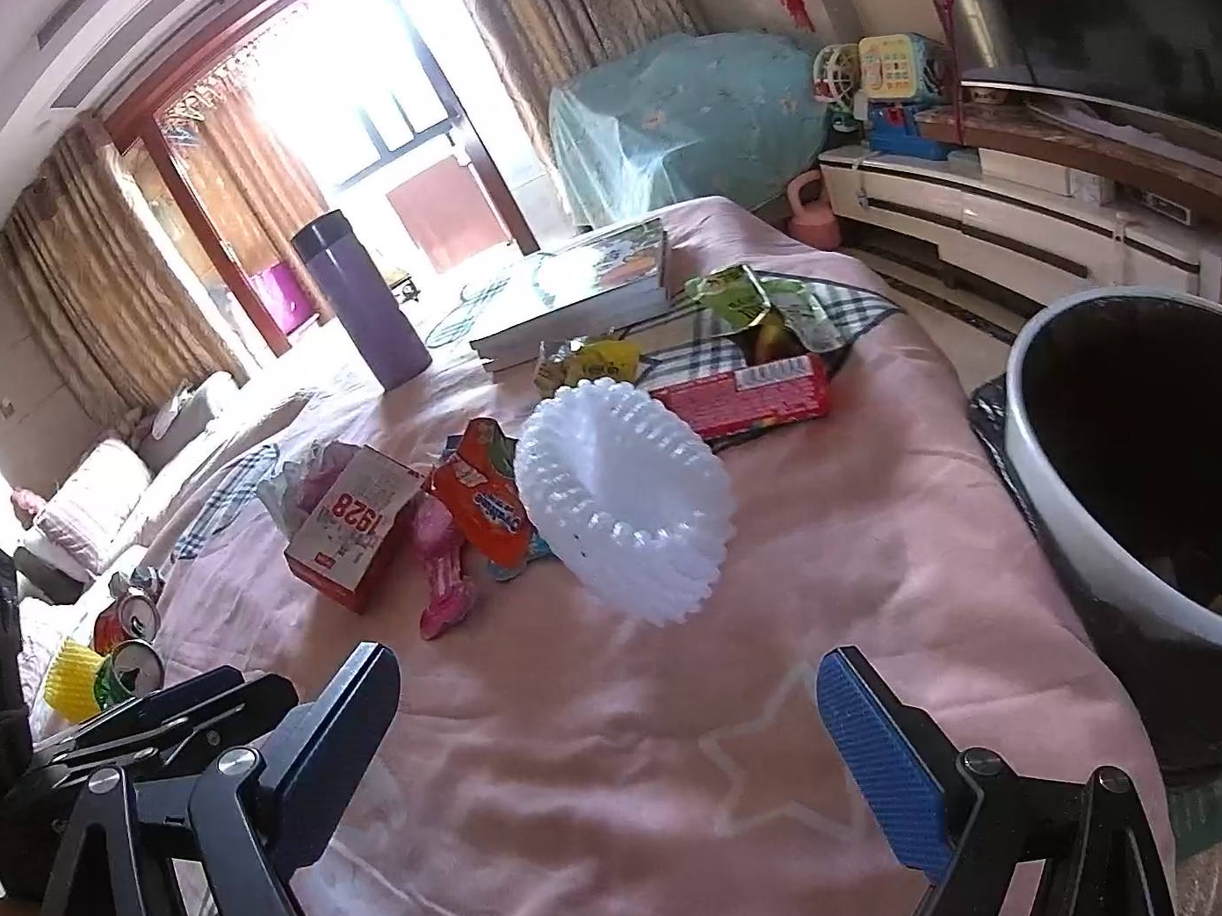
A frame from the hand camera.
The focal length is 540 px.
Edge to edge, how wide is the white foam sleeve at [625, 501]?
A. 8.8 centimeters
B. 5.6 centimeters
B. 5.6 centimeters

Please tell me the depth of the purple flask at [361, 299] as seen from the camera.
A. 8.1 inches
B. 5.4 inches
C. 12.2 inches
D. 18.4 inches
D. 18.4 inches

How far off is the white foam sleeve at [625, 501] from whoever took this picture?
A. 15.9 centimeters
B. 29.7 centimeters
A. 15.9 centimeters

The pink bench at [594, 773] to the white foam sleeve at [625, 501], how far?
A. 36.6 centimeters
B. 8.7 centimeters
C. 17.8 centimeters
B. 8.7 centimeters

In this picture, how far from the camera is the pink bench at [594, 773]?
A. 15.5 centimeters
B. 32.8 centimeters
A. 15.5 centimeters

